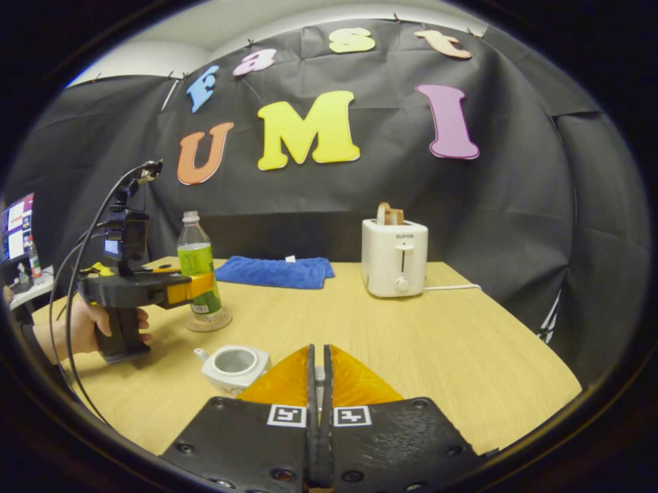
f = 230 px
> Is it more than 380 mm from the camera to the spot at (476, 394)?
No
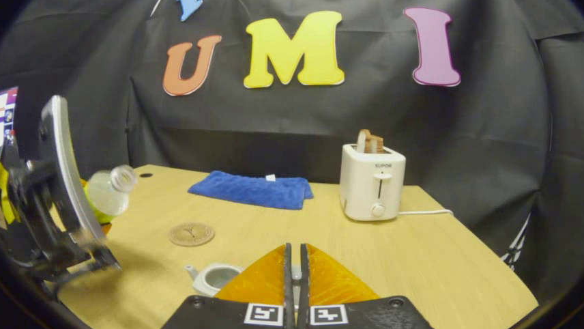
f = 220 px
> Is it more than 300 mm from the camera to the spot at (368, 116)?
Yes
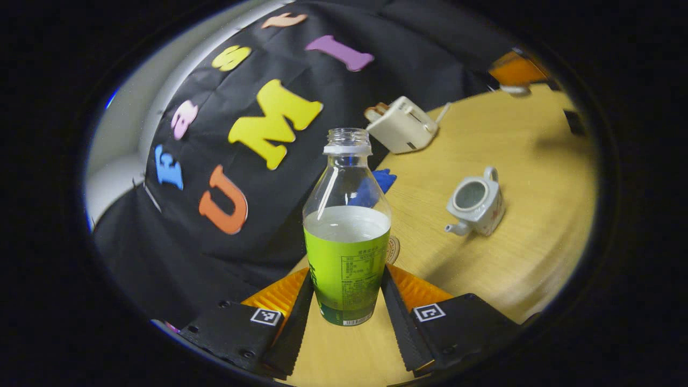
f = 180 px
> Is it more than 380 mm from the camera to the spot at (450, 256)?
No
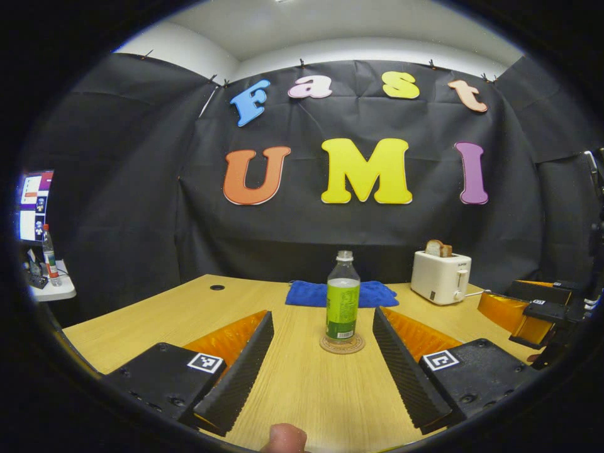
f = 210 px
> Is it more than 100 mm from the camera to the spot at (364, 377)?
Yes
